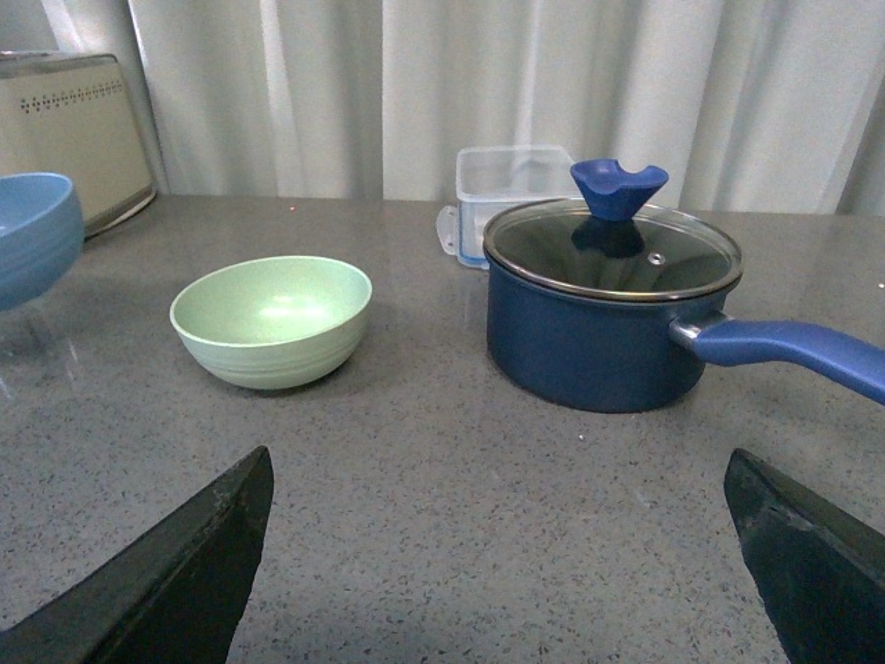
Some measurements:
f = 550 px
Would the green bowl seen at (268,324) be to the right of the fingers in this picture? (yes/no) no
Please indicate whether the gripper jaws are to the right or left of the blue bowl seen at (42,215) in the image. right
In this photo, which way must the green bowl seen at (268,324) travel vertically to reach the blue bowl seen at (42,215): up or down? up
